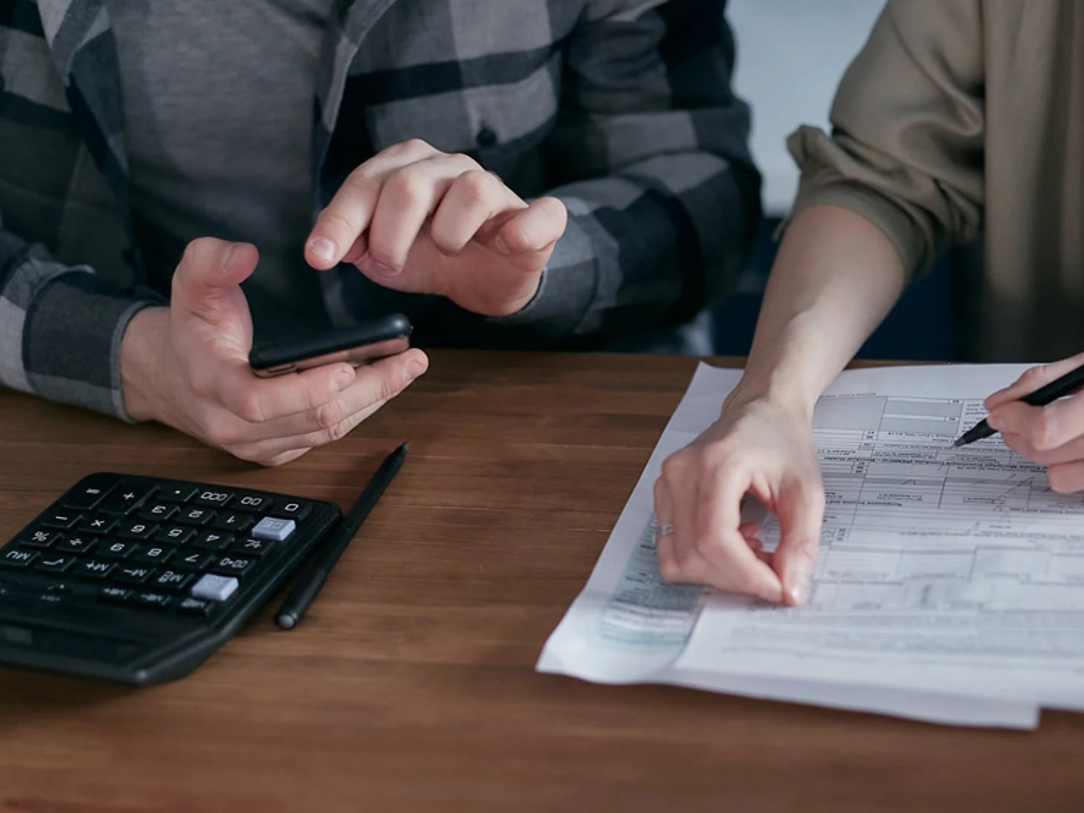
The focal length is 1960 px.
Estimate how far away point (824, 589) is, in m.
0.769
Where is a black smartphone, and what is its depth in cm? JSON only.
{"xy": [334, 347], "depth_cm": 85.0}
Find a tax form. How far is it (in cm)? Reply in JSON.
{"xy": [914, 574], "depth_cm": 77.2}
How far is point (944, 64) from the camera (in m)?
1.031
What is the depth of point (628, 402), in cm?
96.4
